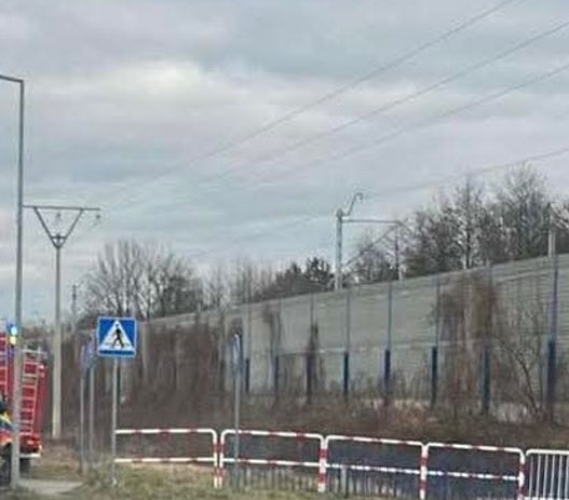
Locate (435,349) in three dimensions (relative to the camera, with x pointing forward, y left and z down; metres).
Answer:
(63.75, -6.05, 3.98)

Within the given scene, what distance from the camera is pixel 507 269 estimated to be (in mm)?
58551

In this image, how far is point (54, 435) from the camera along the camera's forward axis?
5706 cm

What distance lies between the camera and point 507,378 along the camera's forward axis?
5662 centimetres

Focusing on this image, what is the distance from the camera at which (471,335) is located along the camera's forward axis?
59.4 meters

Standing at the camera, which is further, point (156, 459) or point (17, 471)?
point (156, 459)

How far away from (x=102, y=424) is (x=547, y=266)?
24.2 metres

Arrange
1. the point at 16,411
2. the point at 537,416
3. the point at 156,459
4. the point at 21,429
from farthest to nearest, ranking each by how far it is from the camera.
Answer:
1. the point at 537,416
2. the point at 156,459
3. the point at 21,429
4. the point at 16,411

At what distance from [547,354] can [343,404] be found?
639 inches

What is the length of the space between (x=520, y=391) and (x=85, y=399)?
2353cm

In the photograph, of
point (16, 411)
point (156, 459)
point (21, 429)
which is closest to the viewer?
point (16, 411)

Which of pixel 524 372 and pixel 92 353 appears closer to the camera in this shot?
pixel 92 353

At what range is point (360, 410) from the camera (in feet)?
215

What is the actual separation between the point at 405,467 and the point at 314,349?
4732cm

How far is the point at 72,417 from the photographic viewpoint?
73.6 meters

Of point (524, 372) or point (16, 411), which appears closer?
point (16, 411)

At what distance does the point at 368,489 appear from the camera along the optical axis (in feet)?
98.4

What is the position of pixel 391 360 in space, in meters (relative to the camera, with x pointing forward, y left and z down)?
(68.53, -4.60, 4.74)

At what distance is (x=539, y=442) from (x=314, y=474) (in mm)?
20116

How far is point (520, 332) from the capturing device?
5625 centimetres

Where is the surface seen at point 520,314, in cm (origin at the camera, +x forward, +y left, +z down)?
(5654, -839, 230)

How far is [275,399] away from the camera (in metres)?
78.6

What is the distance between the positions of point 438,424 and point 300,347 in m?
23.4
